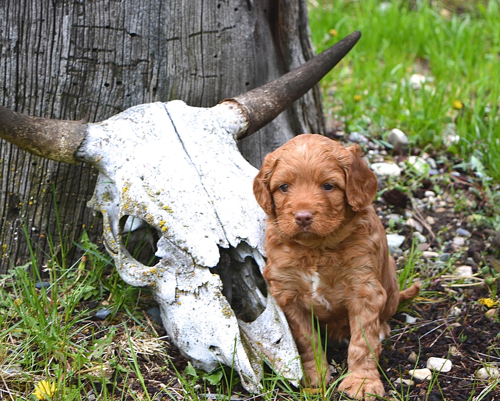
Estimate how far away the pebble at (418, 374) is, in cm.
341.6
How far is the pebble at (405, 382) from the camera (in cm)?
336.1
